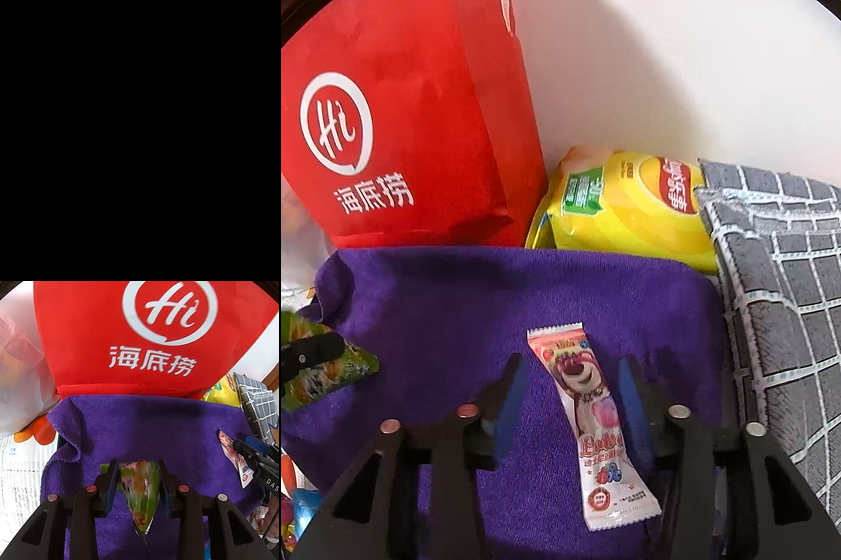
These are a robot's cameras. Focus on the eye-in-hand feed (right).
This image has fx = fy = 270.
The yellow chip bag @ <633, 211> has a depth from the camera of 17.5 centimeters.
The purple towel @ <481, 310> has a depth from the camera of 18.2 centimeters.
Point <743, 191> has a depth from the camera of 15.9 centimeters.
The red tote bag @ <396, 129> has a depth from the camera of 10.9 centimeters.
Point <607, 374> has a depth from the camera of 14.8 centimeters.
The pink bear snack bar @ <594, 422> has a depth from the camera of 12.2 centimeters.
